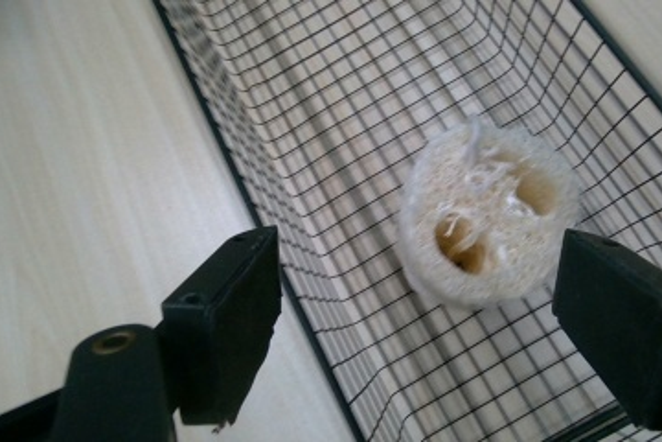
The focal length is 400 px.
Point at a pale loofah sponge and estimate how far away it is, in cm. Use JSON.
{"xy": [491, 192], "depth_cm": 13.3}
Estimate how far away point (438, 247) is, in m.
0.135
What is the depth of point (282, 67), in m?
0.250
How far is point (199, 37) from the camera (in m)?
0.264
